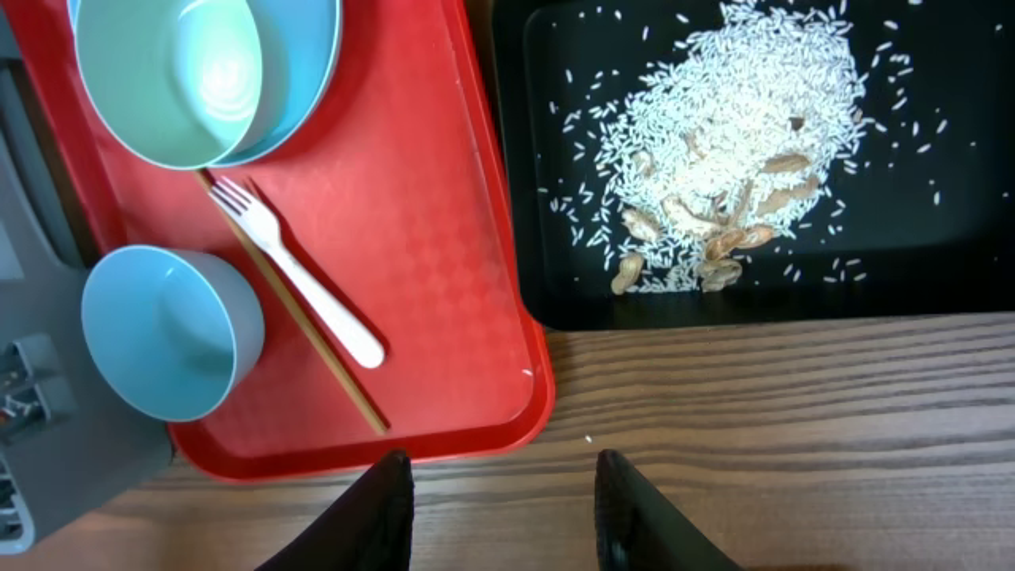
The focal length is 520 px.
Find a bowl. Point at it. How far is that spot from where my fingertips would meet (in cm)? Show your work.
Where the fingertips would meet: pixel (501, 473), depth ≈ 9.5 cm
Bowl: pixel (170, 308), depth ≈ 37.3 cm
Ahead = object depth − fingertip depth = 37.3 − 9.5 = 27.8 cm
Right of the fingertips ≈ -24.2 cm
Down from the fingertips ≈ -1.7 cm
Total distance = √(ahead² + right² + down²) = √(27.8² + (-24.2)² + (-1.7)²) = 36.9 cm
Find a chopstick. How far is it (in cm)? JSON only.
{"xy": [308, 325], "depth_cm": 35.2}
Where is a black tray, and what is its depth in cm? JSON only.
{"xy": [936, 251], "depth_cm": 26.6}
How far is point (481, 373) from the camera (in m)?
0.34
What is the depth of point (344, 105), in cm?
31.5
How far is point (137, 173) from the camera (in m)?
0.36
